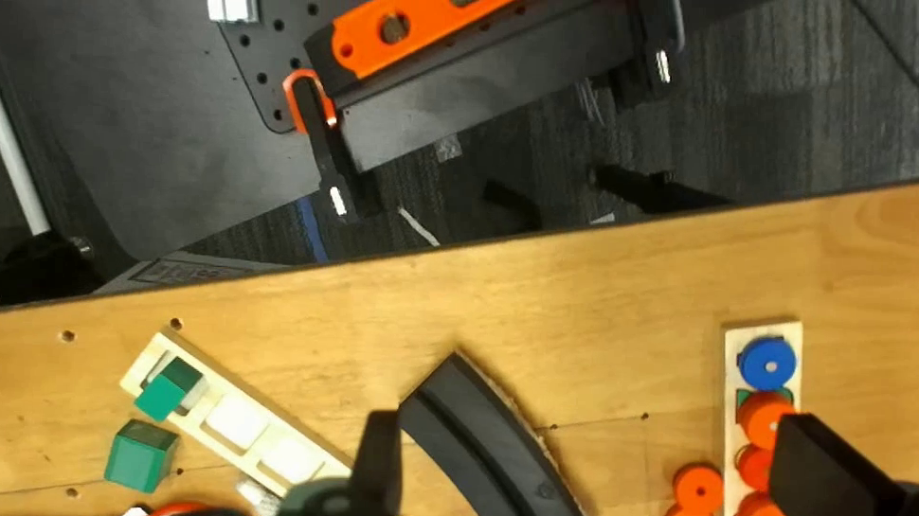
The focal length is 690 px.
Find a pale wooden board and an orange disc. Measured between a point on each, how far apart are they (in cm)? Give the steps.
Pale wooden board: pixel (786, 329), depth ≈ 48.7 cm
Orange disc: pixel (698, 479), depth ≈ 52.3 cm
Offset in the image plane ≈ 12.2 cm
Depth offset = 52.3 − 48.7 = 3.6 cm
Total distance = √(offset in the image plane² + depth offset²) = √(12.2² + 3.6²) = 12.7 cm
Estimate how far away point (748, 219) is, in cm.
47.0
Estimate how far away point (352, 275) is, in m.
0.488
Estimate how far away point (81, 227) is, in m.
1.293
